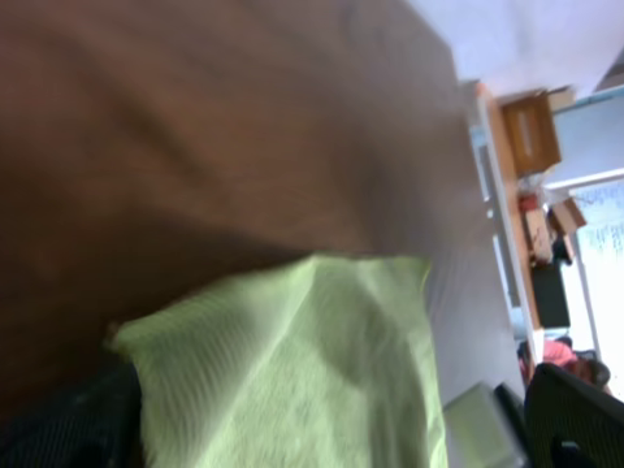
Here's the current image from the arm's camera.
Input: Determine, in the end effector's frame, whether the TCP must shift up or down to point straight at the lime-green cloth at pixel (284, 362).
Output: Down
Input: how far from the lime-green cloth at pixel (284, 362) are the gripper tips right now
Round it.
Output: Approximately 9 cm
